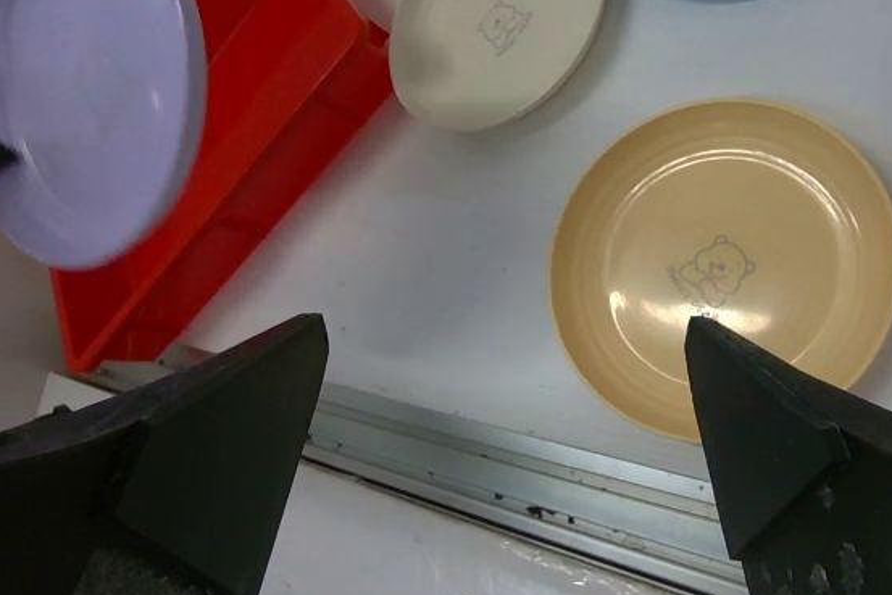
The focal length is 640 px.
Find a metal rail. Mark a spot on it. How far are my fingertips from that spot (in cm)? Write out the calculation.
Where the fingertips would meet: pixel (502, 331), depth ≈ 14.9 cm
Metal rail: pixel (529, 473), depth ≈ 41.8 cm
Ahead = object depth − fingertip depth = 41.8 − 14.9 = 26.9 cm
Right of the fingertips ≈ 0.7 cm
Down from the fingertips ≈ 12.8 cm
Total distance = √(ahead² + right² + down²) = √(26.9² + 0.7² + 12.8²) = 29.8 cm
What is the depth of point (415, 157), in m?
0.523
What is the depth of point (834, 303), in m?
0.339
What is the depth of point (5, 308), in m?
0.714
